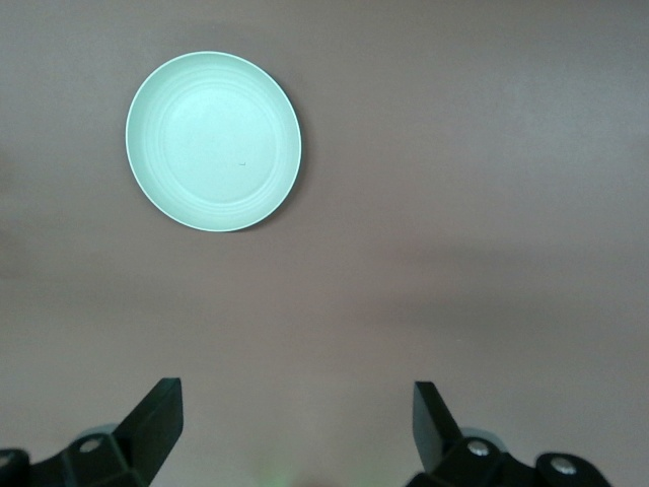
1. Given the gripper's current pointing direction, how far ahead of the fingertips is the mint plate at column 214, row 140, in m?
0.385
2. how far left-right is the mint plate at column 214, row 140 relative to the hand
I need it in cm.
left 13.7
